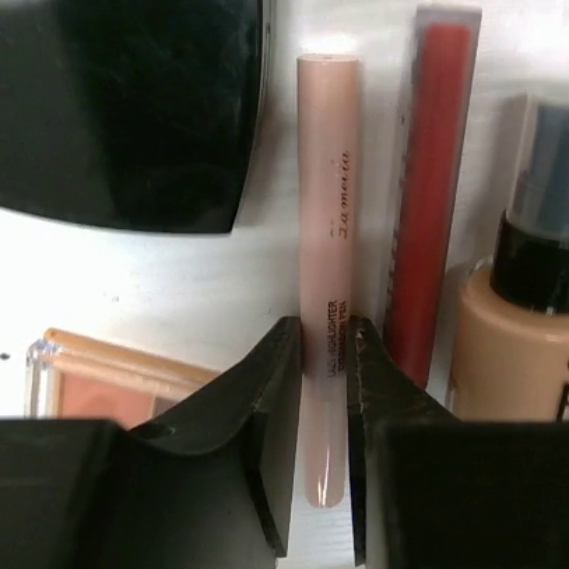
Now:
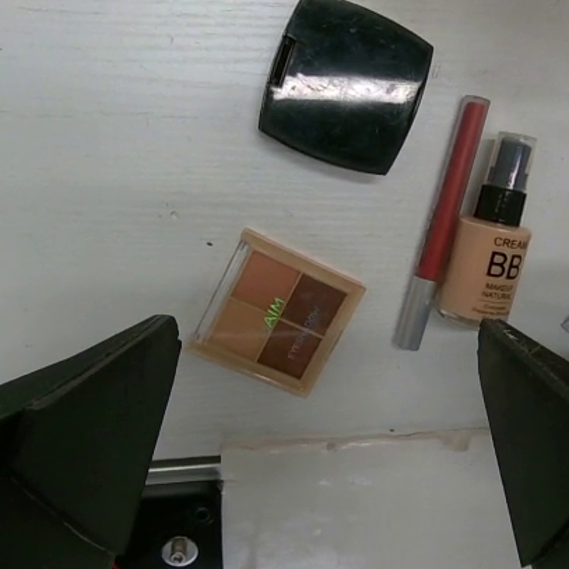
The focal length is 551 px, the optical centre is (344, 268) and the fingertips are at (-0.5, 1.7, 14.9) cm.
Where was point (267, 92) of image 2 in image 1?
out of view
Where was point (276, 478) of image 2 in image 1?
out of view
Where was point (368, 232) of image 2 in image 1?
[267, 312]
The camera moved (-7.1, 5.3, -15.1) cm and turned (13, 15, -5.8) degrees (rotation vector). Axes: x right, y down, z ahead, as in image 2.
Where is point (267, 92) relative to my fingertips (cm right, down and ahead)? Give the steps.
In image 1: out of view, so can't triangulate
Depth by eye ≈ 23.6 cm
Right of the camera = (x − centre x) × depth ÷ focal length = (267 − 344) × 23.6 ÷ 551 = -3.3 cm
Down from the camera = (y − centre y) × depth ÷ focal length = (92 − 268) × 23.6 ÷ 551 = -7.5 cm
From the fingertips = (right, down, depth) − fingertips = (-3.3, -7.5, 23.6) − (-0.5, 1.7, 14.9) = (-2.8, -9.2, 8.7) cm
Would closing now pinch that exact spot? no
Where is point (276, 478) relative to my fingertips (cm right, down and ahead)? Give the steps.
In image 1: out of view, so can't triangulate
Depth by eye ≈ 30.5 cm
Right of the camera = (x − centre x) × depth ÷ focal length = (276 − 344) × 30.5 ÷ 551 = -3.8 cm
Down from the camera = (y − centre y) × depth ÷ focal length = (478 − 268) × 30.5 ÷ 551 = 11.6 cm
From the fingertips = (right, down, depth) − fingertips = (-3.8, 11.6, 30.5) − (-0.5, 1.7, 14.9) = (-3.3, 9.9, 15.6) cm
Would closing now pinch that exact spot? no
